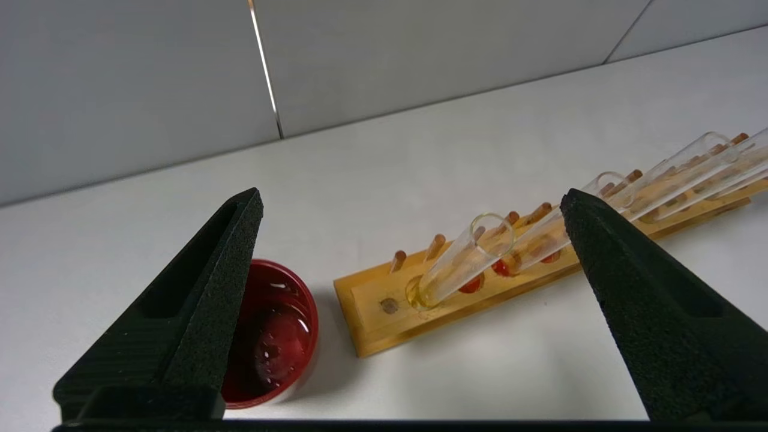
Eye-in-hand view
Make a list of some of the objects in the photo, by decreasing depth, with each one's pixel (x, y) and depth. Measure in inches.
- clear test tube: [750, 164], 12.0 in
- red cup: [273, 348], 11.4 in
- clear test tube: [548, 236], 10.3 in
- wooden test tube rack: [378, 314], 9.0 in

